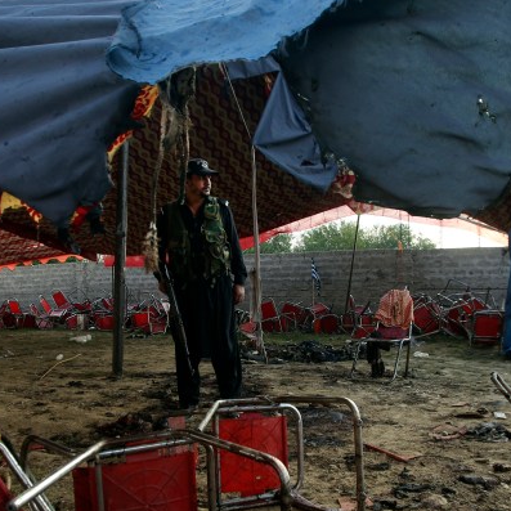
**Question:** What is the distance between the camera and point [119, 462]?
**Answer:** 2.81 m

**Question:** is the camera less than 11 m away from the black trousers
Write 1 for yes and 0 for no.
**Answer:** 1

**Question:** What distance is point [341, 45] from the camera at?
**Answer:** 2.34 m

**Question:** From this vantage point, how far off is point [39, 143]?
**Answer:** 2.38 m

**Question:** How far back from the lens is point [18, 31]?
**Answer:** 2.52 m

